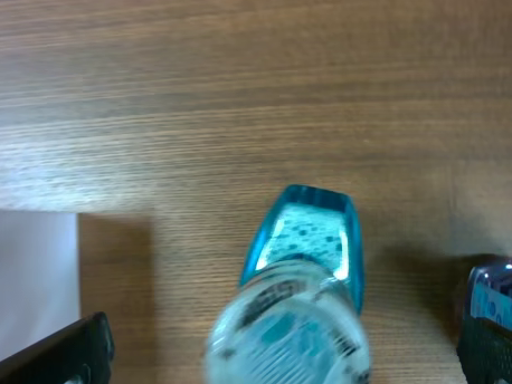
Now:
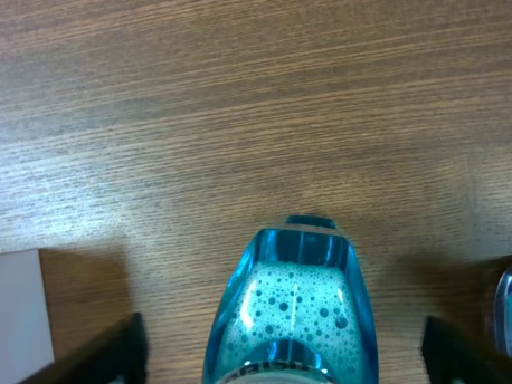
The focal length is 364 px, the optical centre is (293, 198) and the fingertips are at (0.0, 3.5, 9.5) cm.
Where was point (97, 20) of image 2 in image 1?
[149, 25]
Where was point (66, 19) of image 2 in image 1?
[123, 21]
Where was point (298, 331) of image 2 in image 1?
[311, 249]
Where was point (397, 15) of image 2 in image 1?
[402, 45]
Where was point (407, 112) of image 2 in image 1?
[403, 126]
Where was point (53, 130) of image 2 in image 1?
[100, 113]
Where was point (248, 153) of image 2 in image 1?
[267, 148]
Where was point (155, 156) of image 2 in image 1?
[187, 143]
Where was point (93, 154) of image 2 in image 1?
[133, 136]
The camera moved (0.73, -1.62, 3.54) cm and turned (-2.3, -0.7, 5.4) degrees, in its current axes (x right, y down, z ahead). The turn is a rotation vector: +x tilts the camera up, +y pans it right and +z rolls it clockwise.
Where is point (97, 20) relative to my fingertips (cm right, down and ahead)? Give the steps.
In image 1: (149, 25)
Lens distortion: small
With the camera's turn undone = (149, 25) rotated by (2.3, 0.7, -5.4) degrees = (135, 22)
Shift in x = 135 − 97 = 38 px
Pixels from centre = 135 − 293 = -158 px
Depth = (focal length × move right − pixels from centre × move ahead) / shift = (364 × 0.73 − (-158) × 3.54) / 38 = (265.72 − (-559.32)) / 38 = 825.04 / 38 = 21.7 cm
Right of the camera ≈ -11.8 cm
Down from the camera ≈ -10.8 cm
Offset = (right, down, depth) − fingertips = (-11.8, -10.8, 21.7) − (0.0, 3.5, 9.5) = (-11.8, -14.3, 12.2) cm
Is that point where the fingertips would close? no
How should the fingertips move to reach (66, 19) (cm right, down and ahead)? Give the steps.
In image 1: (123, 21)
Lens distortion: small
With the camera's turn undone = (123, 21) rotated by (2.3, 0.7, -5.4) degrees = (108, 21)
Shift in x = 108 − 66 = 42 px
Pixels from centre = 108 − 293 = -185 px
Depth = (focal length × move right − pixels from centre × move ahead) / shift = (364 × 0.73 − (-185) × 3.54) / 42 = (265.72 − (-654.9)) / 42 = 920.62 / 42 = 21.9 cm
Right of the camera ≈ -13.9 cm
Down from the camera ≈ -11.0 cm
Offset = (right, down, depth) − fingertips = (-13.9, -11.0, 21.9) − (0.0, 3.5, 9.5) = (-13.9, -14.5, 12.4) cm
Is that point where the fingertips would close? no
